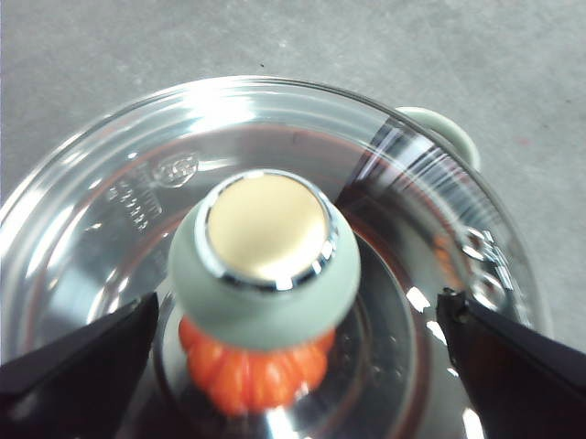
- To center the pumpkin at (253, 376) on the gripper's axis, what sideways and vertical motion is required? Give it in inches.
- Left: 0.9 inches, down: 2.9 inches
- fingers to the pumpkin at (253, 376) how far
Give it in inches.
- About 3.6 inches
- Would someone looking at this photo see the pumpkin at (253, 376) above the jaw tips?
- No
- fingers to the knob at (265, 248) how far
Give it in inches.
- About 0.8 inches
